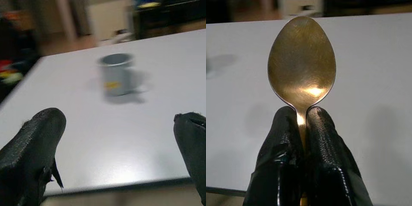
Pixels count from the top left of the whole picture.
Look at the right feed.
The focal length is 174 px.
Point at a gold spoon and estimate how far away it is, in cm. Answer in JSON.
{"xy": [301, 69], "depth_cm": 11.4}
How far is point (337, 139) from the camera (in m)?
0.07
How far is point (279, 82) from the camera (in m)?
0.11
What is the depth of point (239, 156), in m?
0.21
